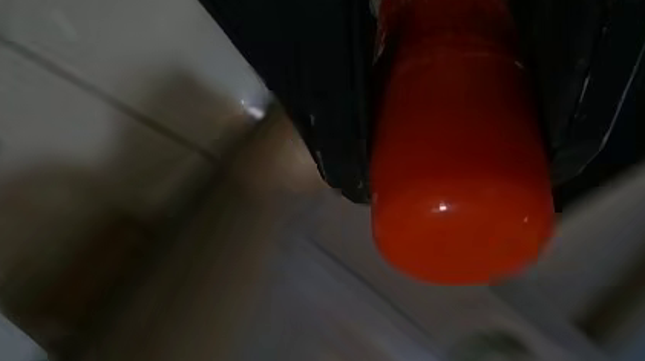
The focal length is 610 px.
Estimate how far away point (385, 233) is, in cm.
7.2
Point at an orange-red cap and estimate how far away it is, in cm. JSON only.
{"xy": [460, 181], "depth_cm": 6.8}
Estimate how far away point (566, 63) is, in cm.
7.1
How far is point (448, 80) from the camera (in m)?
0.075
